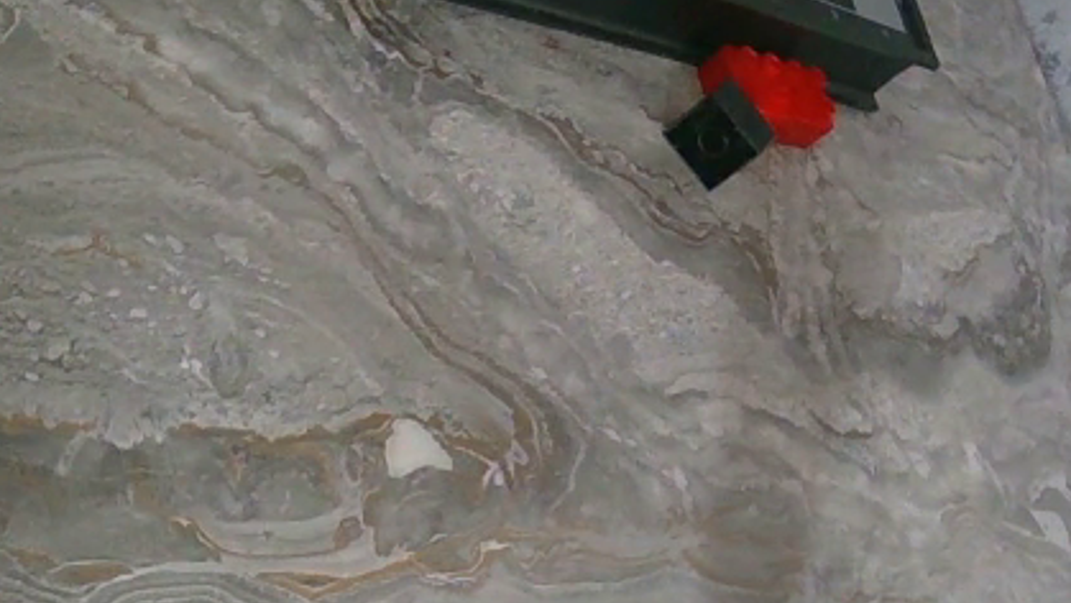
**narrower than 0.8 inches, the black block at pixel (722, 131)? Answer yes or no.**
no

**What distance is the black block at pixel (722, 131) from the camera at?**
16 inches

